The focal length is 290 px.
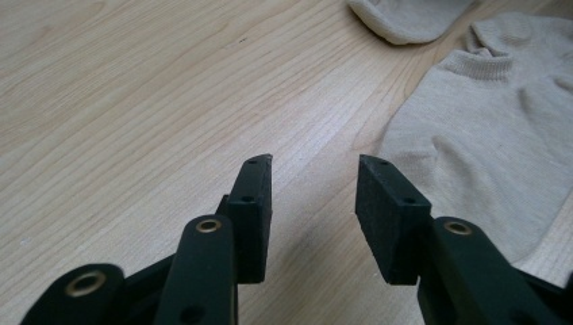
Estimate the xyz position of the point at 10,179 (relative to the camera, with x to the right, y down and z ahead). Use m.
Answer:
(-0.142, 0.008, 0.149)

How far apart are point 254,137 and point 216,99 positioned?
36 mm

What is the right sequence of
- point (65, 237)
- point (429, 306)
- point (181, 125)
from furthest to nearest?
point (181, 125) → point (65, 237) → point (429, 306)

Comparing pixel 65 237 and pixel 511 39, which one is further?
pixel 511 39

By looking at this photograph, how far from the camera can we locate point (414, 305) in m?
0.114

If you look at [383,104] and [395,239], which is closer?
[395,239]

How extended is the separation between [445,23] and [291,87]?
0.116m

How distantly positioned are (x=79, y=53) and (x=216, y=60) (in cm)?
9.6

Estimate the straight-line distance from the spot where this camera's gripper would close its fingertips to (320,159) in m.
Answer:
0.037

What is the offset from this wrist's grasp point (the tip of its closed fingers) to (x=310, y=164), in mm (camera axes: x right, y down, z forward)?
(2, -7, 34)

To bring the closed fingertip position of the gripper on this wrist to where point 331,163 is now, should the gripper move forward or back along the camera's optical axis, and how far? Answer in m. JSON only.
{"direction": "forward", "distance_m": 0.033}

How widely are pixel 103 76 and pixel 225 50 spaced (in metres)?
0.078

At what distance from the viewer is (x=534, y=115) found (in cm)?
15.5

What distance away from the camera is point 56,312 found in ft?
0.159

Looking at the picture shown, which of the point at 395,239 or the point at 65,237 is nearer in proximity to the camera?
the point at 395,239

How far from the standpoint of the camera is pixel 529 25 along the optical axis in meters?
0.173

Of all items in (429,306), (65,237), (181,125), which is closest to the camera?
(429,306)

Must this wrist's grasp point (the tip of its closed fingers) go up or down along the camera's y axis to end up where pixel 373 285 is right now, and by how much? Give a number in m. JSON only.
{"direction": "down", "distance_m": 0.042}

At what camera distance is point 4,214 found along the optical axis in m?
0.140

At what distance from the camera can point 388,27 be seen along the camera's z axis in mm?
185

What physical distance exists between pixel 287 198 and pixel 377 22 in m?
0.132

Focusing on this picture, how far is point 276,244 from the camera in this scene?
128 millimetres

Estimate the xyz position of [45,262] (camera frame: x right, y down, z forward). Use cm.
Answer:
(-10.6, 4.4, 12.8)

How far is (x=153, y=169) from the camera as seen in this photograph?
0.489ft

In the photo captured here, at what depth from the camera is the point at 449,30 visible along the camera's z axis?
0.192m

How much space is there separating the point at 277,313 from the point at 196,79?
137 millimetres

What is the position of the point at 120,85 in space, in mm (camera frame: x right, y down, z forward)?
(-102, -47, 179)
